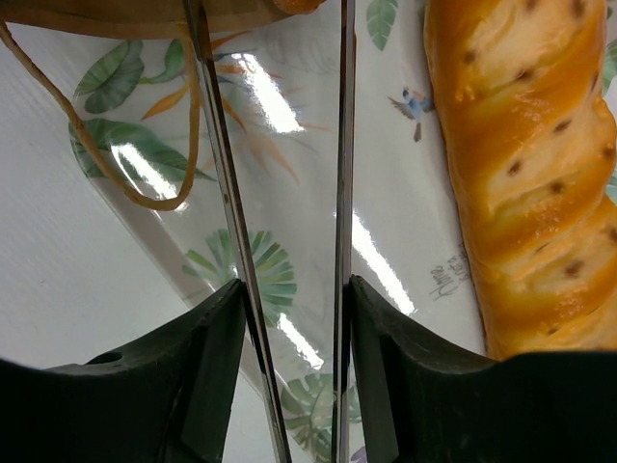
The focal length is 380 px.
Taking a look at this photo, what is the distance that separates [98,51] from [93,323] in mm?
160

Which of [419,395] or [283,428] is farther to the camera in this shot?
[283,428]

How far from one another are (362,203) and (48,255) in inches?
7.51

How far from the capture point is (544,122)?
0.18m

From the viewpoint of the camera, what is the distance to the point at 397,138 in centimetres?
22.8

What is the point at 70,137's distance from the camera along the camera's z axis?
211 mm

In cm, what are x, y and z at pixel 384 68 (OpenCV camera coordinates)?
(4.3, -9.5, 21.8)

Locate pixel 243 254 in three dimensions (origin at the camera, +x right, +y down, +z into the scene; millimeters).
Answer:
(-41, 12, 233)

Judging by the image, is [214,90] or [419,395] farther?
[214,90]

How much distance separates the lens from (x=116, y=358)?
0.07 m

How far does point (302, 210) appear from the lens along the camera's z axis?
23.3 cm

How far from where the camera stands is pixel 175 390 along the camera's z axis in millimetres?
73

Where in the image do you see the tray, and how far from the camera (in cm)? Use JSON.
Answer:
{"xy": [281, 271], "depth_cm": 24.0}

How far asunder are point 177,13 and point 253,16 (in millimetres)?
39

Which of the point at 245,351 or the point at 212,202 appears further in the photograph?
the point at 245,351

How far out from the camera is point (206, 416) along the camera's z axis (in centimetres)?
9.3

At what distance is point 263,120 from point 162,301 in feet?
0.42

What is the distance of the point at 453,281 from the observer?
9.90 inches
